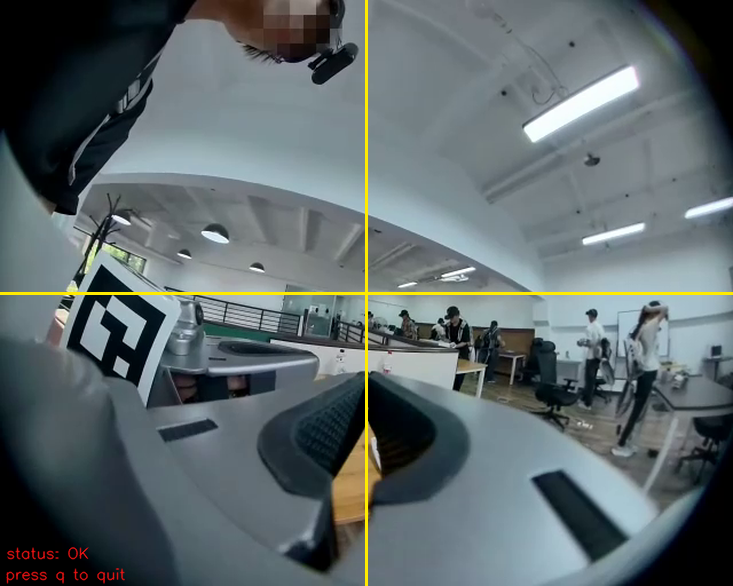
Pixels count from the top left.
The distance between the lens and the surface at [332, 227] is 439 cm.
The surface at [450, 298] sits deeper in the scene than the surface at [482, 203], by 312 cm.
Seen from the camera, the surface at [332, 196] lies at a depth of 138 cm.
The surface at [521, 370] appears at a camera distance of 307 cm.
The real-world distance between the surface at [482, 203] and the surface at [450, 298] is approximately 364 cm.
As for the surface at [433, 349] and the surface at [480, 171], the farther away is the surface at [480, 171].
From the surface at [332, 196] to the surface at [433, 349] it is 166 cm.
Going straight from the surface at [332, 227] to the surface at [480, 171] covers 354 cm.
